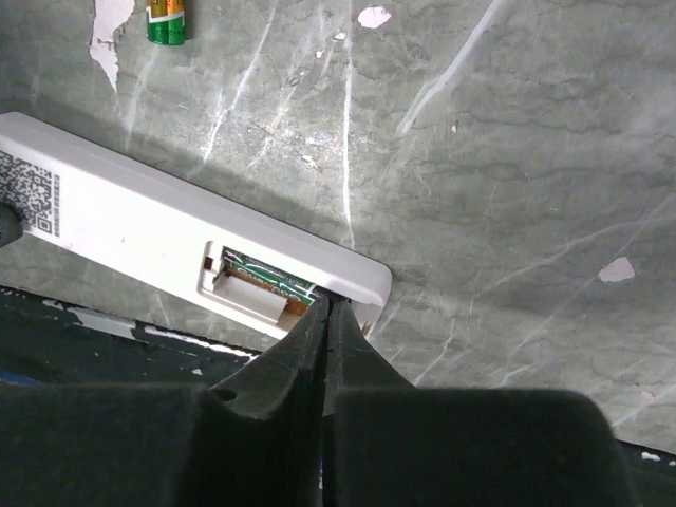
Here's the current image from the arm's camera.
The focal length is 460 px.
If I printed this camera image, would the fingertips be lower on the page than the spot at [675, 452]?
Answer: No.
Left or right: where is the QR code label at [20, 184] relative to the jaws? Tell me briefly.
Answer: Left, I think.
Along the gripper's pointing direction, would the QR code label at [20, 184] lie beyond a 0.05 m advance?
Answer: no
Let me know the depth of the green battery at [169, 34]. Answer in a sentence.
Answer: It's 0.131 m away.
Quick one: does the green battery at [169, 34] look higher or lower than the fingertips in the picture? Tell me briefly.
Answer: In the picture, the green battery at [169, 34] appears higher than the fingertips.
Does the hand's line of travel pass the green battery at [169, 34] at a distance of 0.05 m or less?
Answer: no
